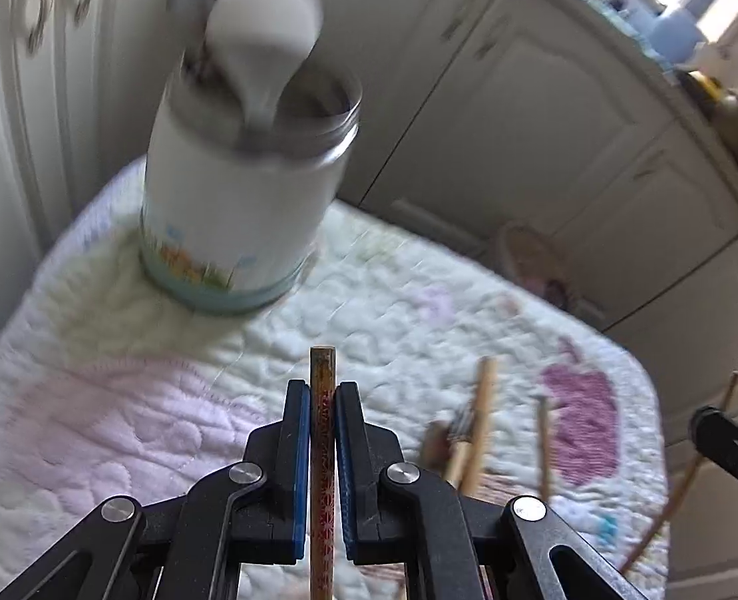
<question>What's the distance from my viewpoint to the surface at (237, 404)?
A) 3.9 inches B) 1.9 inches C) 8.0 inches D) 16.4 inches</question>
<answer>C) 8.0 inches</answer>
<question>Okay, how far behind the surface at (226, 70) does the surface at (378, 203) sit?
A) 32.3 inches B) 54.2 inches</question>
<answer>A) 32.3 inches</answer>
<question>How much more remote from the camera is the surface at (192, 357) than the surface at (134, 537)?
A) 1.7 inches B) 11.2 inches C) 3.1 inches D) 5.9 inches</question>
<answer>D) 5.9 inches</answer>
